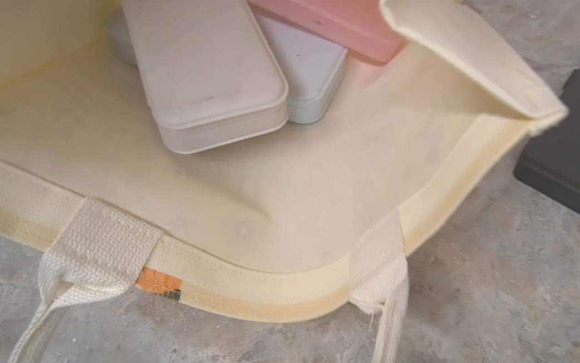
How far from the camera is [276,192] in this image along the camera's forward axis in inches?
9.67

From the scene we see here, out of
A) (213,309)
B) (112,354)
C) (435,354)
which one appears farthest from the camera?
(112,354)

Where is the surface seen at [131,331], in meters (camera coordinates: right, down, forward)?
(-0.105, 0.095, 0.261)

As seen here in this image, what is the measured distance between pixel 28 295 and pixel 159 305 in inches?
3.94

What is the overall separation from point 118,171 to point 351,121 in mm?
148

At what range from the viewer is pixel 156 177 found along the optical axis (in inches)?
9.20

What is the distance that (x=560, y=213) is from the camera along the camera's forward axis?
24.6 centimetres

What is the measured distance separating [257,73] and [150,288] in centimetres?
13.2

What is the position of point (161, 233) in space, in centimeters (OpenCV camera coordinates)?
(-6.4, 2.6, 20.0)

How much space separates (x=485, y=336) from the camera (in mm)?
213

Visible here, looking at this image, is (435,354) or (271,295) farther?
(435,354)

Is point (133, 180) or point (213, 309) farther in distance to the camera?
point (133, 180)

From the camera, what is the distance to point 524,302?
0.219 metres

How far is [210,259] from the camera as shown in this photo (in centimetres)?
19.6

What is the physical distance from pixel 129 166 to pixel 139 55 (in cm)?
6.9

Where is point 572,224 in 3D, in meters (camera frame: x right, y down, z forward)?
(0.199, 0.028, 0.240)

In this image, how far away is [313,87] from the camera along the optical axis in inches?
10.39

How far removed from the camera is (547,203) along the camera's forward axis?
0.828 feet

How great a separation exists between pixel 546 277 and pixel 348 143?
155 millimetres

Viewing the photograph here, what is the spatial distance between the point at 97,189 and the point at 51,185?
0.065ft

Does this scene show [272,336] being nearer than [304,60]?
Yes

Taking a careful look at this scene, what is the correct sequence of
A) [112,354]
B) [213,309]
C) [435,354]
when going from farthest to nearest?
[112,354]
[435,354]
[213,309]

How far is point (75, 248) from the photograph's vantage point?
0.183 m
